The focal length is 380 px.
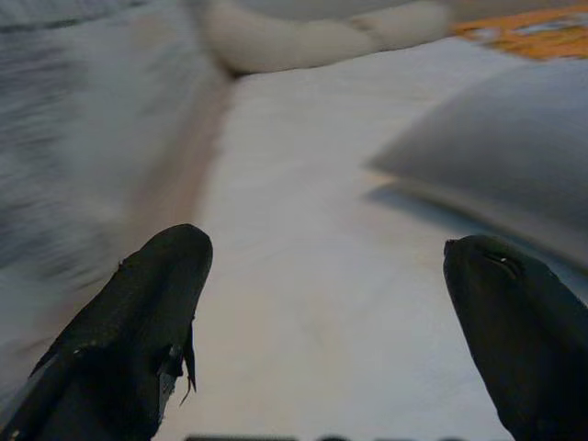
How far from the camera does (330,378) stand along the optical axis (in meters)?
0.30

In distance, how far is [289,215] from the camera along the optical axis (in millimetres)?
489

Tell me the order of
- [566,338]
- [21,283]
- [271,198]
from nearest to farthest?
1. [566,338]
2. [21,283]
3. [271,198]

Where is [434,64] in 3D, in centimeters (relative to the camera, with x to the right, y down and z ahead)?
(34.2, -39.1, 93.5)

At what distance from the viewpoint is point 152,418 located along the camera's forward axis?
0.234ft

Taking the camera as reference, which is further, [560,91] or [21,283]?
[560,91]

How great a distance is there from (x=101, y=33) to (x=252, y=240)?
0.33 meters

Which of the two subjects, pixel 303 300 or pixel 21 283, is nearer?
pixel 21 283

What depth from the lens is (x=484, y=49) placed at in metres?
0.97

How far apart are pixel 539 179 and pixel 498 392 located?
0.29 meters

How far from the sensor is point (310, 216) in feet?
1.58

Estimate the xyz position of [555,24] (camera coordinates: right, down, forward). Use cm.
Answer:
(70.0, -53.5, 102.0)

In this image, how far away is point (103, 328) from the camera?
6.0cm

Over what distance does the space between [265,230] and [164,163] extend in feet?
0.63

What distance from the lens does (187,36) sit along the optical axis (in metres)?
0.85

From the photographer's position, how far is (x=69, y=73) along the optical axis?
1.282ft

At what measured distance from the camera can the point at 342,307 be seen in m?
0.35

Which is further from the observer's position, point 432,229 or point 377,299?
point 432,229

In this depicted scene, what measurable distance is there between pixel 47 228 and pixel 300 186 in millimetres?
330

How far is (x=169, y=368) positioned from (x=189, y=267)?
22mm

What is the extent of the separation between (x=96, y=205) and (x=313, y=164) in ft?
1.07

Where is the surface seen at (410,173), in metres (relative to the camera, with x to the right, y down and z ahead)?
(0.128, -0.055, 0.424)

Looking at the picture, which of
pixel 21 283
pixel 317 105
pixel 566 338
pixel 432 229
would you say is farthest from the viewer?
pixel 317 105
